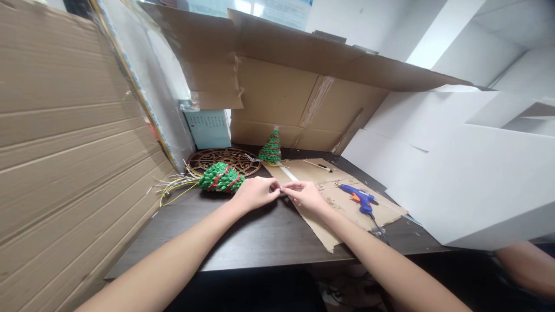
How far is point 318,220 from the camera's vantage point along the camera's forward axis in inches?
13.38

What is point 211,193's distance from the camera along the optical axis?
37.1 centimetres

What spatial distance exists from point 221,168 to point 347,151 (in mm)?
697

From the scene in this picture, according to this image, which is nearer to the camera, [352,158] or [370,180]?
[370,180]

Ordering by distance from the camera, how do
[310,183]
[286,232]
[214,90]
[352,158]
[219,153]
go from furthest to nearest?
1. [352,158]
2. [219,153]
3. [214,90]
4. [310,183]
5. [286,232]

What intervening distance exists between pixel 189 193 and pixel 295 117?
56.2cm

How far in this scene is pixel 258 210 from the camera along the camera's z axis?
0.351m

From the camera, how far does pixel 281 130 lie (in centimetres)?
70.1

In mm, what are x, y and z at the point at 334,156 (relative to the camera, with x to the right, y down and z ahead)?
(349, 0, 816)

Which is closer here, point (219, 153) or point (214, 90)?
point (214, 90)

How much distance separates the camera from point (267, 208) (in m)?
0.361

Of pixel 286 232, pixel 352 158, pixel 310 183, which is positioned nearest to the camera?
pixel 286 232

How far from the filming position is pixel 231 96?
1.633ft

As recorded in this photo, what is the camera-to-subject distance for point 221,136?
1.971ft

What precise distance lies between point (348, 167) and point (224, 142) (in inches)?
23.95

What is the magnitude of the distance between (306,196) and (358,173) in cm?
42.7

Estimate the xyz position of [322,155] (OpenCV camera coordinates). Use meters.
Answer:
(0.269, -0.008, 0.791)

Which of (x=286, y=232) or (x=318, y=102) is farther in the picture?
(x=318, y=102)

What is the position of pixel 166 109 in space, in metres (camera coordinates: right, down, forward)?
(-0.295, -0.168, 0.373)

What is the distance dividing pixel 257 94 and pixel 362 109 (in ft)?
1.582

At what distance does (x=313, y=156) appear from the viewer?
0.772 metres

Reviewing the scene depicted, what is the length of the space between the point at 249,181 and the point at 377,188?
1.703 ft

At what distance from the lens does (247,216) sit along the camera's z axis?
332mm
